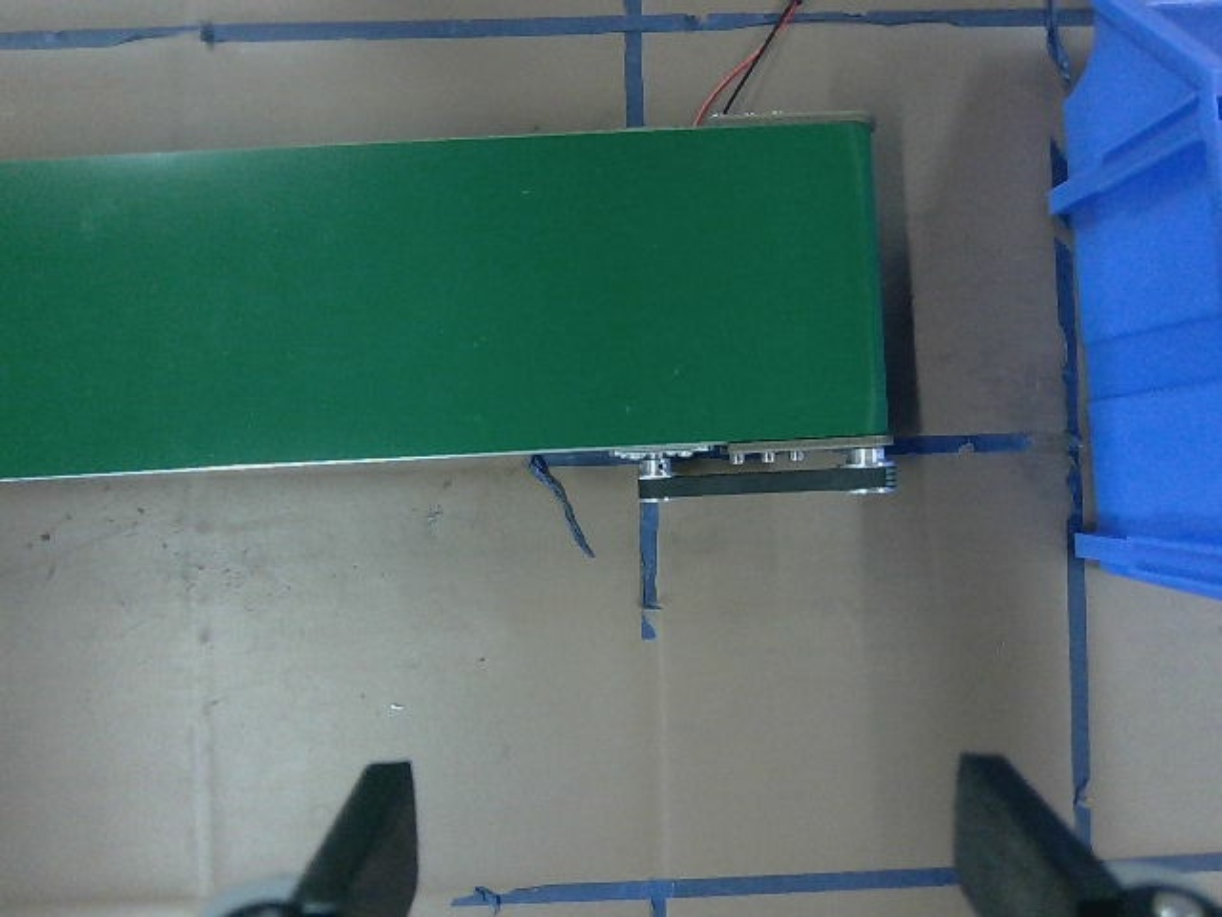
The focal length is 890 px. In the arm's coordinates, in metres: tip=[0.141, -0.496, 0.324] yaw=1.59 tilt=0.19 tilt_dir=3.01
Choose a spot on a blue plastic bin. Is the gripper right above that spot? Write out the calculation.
Blue plastic bin: at (1138, 199)
Spot straight below the gripper: (625, 607)
Gap right in the image ≈ 0.249 m
Gap up in the image ≈ 0.194 m
Image right, in the arm's axes = (cos(yaw), sin(yaw)) = (cos(1.59), sin(1.59)) = (-0.019, 1.000)
Image up, in the arm's axes = (-sin(yaw), cos(yaw)) = (-1.000, -0.019)
Move = gap right · image right + gap up · image up = 0.249 · (-0.019, 1.000) + 0.194 · (-1.000, -0.019) = (-0.199, 0.245) m
Target = tip + move = (0.141, -0.496) + (-0.199, 0.245) = (-0.058, -0.251) m
Length of the move = √((-0.199)² + 0.245²) = 0.316 m
Lined up (within 0.02 m)? 0.316 ≥ 0.02, so no
